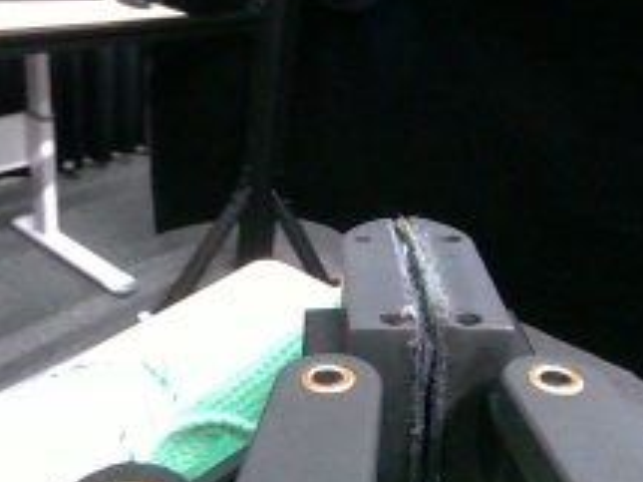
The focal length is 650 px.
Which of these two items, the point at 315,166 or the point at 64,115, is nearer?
the point at 315,166

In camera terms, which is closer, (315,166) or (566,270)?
(566,270)

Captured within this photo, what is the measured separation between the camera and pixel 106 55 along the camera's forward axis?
2.37 metres

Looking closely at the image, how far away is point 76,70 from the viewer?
7.579ft

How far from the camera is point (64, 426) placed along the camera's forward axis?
519 millimetres

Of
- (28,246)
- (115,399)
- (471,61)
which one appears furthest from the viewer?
(28,246)

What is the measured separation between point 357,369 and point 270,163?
1.73 meters

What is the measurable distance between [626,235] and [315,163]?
0.83m

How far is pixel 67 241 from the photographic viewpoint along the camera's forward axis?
6.434 feet

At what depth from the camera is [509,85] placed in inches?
55.08

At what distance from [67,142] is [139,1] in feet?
3.25

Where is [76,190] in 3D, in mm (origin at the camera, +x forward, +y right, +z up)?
(2331, -867, 181)

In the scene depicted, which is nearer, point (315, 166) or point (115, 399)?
point (115, 399)

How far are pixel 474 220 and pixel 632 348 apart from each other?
456 millimetres

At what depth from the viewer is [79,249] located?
6.332 feet

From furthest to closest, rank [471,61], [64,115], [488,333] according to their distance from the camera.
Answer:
[64,115], [471,61], [488,333]

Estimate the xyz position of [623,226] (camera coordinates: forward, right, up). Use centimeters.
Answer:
(134.3, 63.8, 3.2)

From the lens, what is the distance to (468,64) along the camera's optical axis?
1.44 m

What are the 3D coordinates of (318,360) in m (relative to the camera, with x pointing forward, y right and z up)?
(0.074, 0.000, -0.014)

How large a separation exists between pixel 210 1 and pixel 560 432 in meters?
1.66

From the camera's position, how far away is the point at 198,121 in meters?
1.72

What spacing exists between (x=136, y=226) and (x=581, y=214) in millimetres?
1407

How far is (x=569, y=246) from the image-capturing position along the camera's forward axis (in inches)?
56.25
